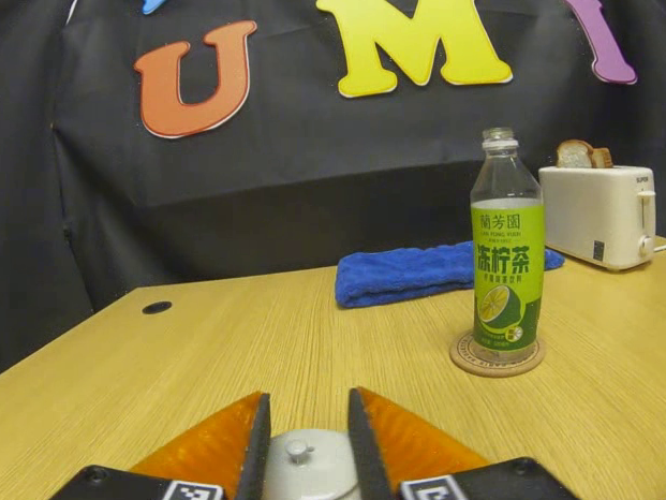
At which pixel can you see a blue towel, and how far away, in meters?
(414, 271), 0.433 meters

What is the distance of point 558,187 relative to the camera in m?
0.443

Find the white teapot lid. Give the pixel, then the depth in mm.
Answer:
(309, 476), 86 mm

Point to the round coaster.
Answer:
(496, 359)

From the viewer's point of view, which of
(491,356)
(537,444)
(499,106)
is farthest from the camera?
(499,106)

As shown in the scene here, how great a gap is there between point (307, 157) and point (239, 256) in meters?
0.247

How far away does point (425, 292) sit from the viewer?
40.8 centimetres

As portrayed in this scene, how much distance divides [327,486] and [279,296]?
422mm

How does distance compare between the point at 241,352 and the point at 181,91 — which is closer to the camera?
the point at 241,352

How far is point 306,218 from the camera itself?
1.952 feet

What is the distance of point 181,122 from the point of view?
1.995 feet

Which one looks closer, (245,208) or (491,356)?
(491,356)

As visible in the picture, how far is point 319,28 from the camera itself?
0.547 meters

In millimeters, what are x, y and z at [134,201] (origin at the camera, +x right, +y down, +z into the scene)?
(-424, -123, 643)

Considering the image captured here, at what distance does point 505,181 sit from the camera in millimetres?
211

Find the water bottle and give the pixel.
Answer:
(507, 249)

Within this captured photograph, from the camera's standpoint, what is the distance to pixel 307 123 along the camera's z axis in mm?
570

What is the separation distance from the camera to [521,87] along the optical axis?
19.36 inches

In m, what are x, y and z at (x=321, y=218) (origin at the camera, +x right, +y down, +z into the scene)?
(-0.020, -0.062, 0.591)

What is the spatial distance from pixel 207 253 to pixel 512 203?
573mm

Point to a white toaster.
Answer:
[600, 214]

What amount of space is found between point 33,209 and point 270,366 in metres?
0.743
